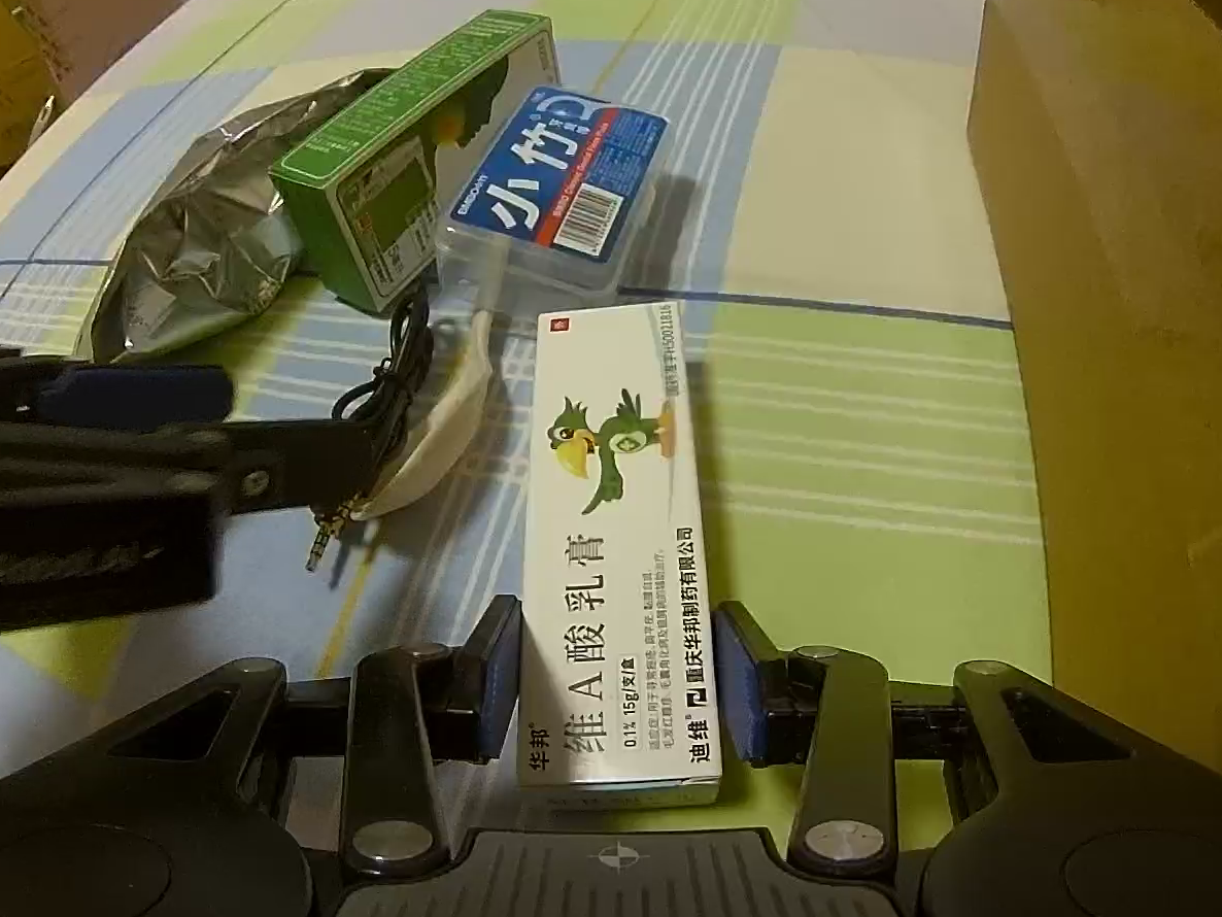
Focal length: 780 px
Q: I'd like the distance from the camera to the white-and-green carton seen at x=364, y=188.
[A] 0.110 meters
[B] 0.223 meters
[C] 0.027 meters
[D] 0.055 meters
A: [B] 0.223 meters
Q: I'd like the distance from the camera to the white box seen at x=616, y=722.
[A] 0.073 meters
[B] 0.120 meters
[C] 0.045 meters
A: [B] 0.120 meters
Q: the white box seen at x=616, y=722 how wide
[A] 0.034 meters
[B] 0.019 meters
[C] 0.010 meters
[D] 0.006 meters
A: [A] 0.034 meters
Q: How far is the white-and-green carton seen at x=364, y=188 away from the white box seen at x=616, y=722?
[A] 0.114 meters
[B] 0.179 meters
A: [B] 0.179 meters
